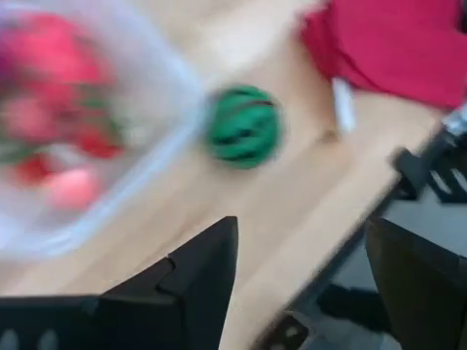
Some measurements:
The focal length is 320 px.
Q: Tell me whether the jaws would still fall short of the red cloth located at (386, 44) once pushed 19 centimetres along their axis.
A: yep
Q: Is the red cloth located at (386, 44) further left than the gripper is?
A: nope
